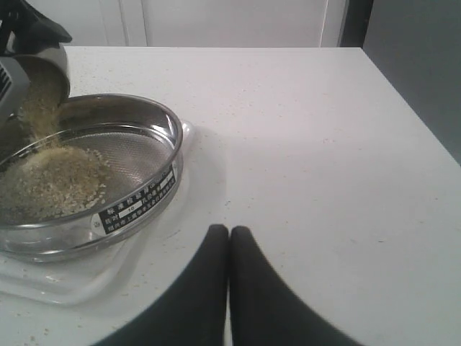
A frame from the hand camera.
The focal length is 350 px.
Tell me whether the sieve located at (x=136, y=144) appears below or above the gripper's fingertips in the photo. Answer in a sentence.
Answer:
The sieve located at (x=136, y=144) appears above the gripper's fingertips in the photo.
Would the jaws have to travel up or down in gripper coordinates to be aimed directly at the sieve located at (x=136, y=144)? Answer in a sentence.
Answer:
In the gripper's frame, the vertical direction toward the sieve located at (x=136, y=144) is down.
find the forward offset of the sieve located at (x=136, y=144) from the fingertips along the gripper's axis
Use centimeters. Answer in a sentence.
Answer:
The sieve located at (x=136, y=144) lies ahead of the gripper tips, along the gripper axis, by 30.1 centimeters.
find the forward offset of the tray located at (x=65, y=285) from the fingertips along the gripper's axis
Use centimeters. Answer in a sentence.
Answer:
The tray located at (x=65, y=285) lies ahead of the gripper tips, along the gripper axis, by 12.7 centimeters.
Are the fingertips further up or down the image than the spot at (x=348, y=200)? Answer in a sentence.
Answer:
The fingertips are further down in the image.
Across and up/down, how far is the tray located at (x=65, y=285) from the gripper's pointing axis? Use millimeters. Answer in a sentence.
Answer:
The sideways and vertical offset from the gripper's axis to the tray located at (x=65, y=285) is 125 millimeters to the left and 119 millimeters down.
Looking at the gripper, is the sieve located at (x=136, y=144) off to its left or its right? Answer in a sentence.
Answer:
To grasp the sieve located at (x=136, y=144), the jaws have to slide left.
